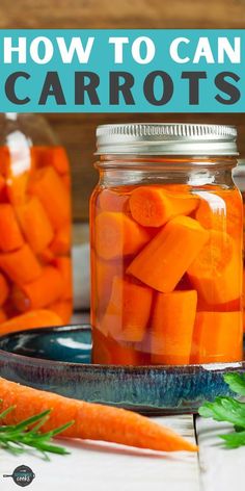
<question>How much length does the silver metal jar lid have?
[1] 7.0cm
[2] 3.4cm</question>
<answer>[1]</answer>
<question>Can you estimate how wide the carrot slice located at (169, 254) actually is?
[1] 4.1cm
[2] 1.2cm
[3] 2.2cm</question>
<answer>[3]</answer>
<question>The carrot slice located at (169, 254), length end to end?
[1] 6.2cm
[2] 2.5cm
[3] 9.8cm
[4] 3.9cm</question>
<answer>[4]</answer>
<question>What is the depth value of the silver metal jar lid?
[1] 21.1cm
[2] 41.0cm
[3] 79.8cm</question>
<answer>[3]</answer>
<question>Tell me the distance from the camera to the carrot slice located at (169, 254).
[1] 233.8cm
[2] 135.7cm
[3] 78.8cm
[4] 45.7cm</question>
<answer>[3]</answer>
